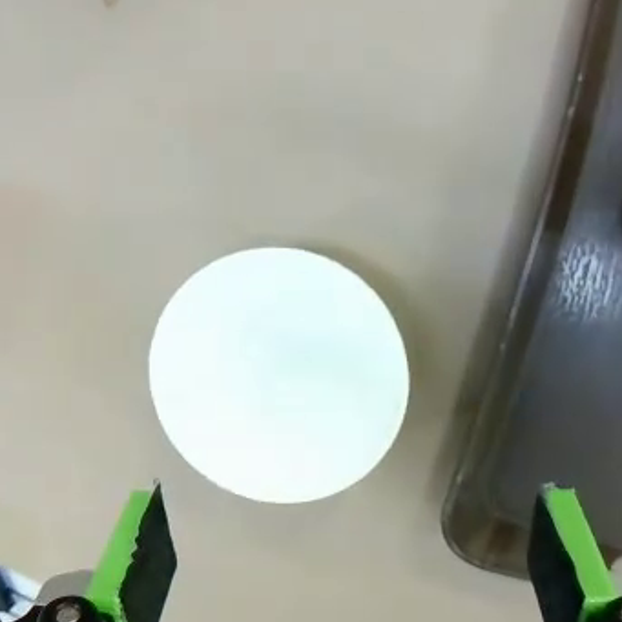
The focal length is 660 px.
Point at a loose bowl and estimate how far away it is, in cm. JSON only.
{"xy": [281, 378], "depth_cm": 27.4}
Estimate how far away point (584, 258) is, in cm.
29.7
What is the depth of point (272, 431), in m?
0.279
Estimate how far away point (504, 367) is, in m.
0.303
